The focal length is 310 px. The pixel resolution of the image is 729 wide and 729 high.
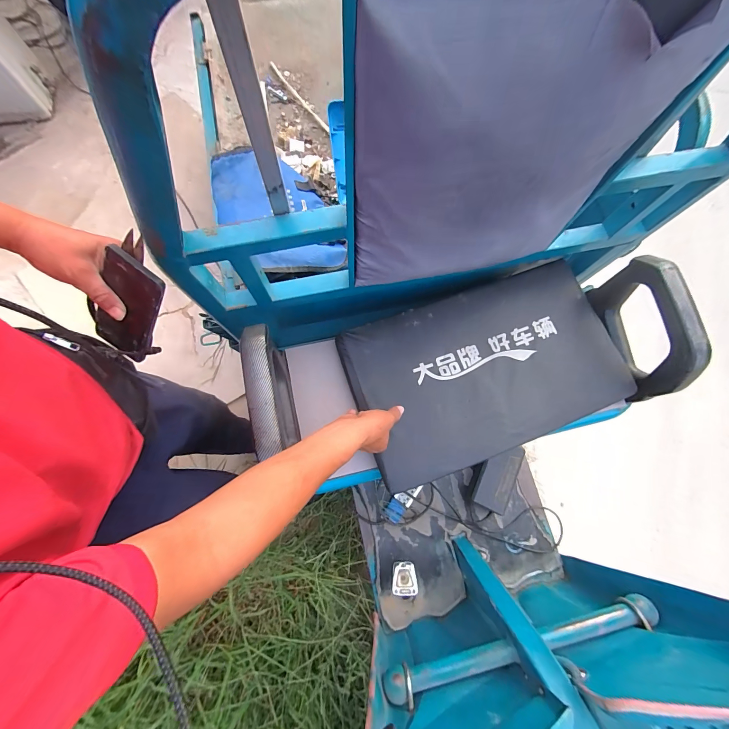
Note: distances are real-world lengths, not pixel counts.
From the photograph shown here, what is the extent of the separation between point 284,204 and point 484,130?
269 mm

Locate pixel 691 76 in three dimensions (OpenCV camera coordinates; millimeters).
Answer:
(350, -308, 333)

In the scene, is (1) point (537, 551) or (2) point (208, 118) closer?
(1) point (537, 551)

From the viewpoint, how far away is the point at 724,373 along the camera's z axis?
1.534 meters

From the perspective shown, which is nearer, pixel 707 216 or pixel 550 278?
pixel 550 278

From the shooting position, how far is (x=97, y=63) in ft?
0.763

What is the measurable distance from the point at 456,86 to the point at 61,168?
249.4cm

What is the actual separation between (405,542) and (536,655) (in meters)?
0.438

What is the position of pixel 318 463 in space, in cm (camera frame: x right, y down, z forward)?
(-6.0, 13.0, 40.6)

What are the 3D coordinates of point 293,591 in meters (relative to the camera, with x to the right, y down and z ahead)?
(-0.250, 0.798, 1.092)

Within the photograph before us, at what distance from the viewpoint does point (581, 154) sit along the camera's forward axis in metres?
0.396

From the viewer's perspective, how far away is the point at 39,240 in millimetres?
367

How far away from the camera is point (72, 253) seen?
381 mm

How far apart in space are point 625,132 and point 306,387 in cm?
64.5

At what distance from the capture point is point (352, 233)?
47.2 centimetres

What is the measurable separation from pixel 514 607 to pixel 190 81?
10.169 ft

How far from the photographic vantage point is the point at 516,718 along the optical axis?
0.541m

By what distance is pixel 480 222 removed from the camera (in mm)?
480

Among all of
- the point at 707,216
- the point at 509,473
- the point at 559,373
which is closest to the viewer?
the point at 559,373

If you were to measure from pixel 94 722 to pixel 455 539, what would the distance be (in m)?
1.029

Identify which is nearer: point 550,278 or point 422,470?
point 422,470

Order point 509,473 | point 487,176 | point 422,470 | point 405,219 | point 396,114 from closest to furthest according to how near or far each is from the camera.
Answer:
point 396,114
point 487,176
point 405,219
point 422,470
point 509,473

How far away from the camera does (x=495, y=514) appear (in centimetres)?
101.9
